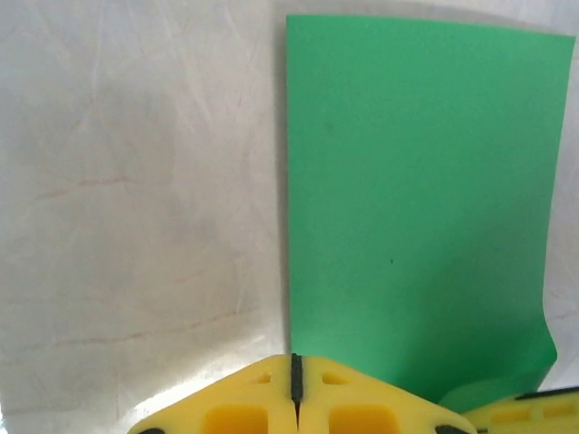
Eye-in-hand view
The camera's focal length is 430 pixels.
the spot at (80, 262) camera distance:
89mm
larger camera distance the spot at (72, 156) or the spot at (401, 295):
The spot at (401, 295)
greater camera distance (the spot at (450, 326), the spot at (108, 258)):
The spot at (450, 326)
the spot at (504, 116) distance from viewpoint:
126mm
distance from camera to the spot at (405, 424):
63mm
line length the spot at (450, 326) to the spot at (405, 424):
76mm
